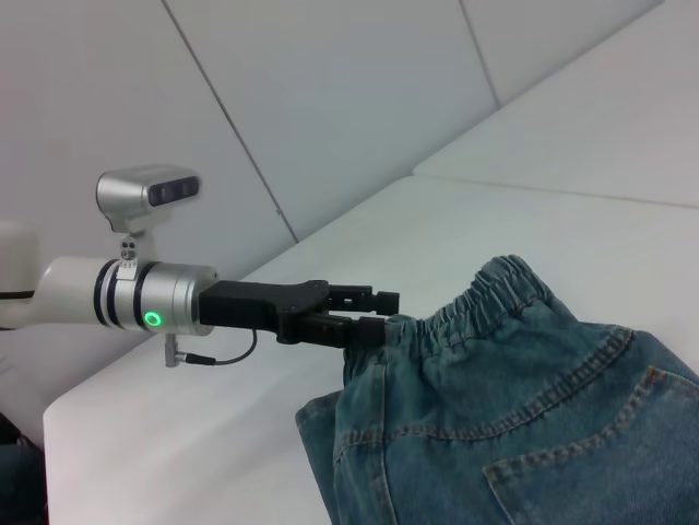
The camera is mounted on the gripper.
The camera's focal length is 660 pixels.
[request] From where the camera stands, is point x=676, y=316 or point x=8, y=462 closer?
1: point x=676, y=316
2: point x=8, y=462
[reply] 1
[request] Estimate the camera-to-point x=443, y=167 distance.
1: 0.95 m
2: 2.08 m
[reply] 1
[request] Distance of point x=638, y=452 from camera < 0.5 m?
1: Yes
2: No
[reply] 1
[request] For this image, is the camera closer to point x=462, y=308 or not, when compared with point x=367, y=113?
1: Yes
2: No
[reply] 1
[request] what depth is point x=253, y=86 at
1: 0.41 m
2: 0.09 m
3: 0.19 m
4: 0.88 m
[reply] 4
